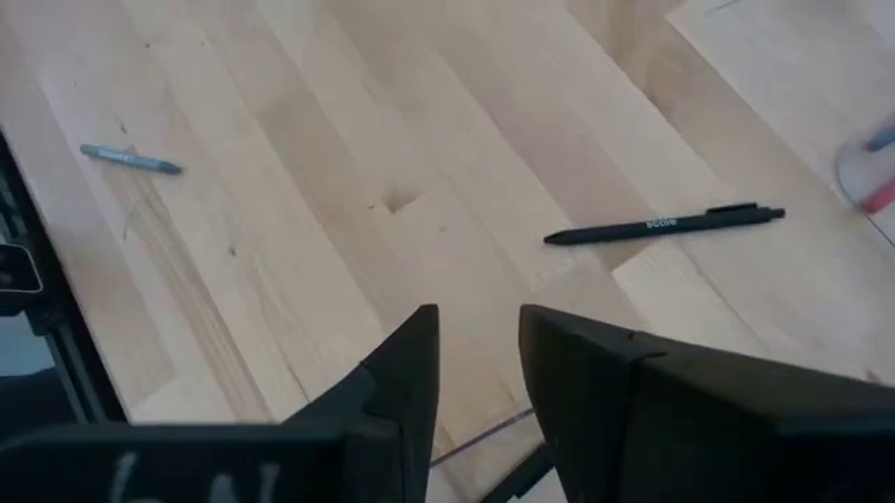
[INFO] L/R of the black pen near column 747, row 214 w.r.t. gripper: right
[INFO] fingers to the black pen near column 747, row 214 forward along the gripper's axis: 175 mm
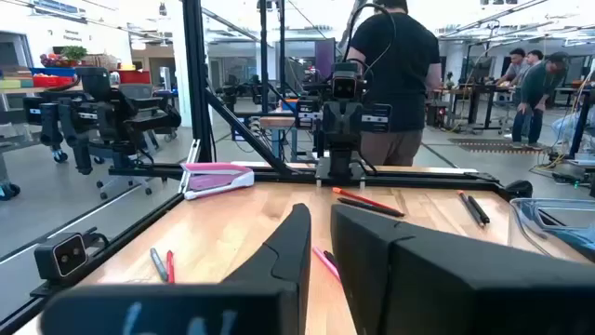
[INFO] L/R of the red pencil near column 170, row 254 w.r.t. gripper: left
[INFO] fingers to the red pencil near column 170, row 254 forward along the gripper's axis: 287 mm
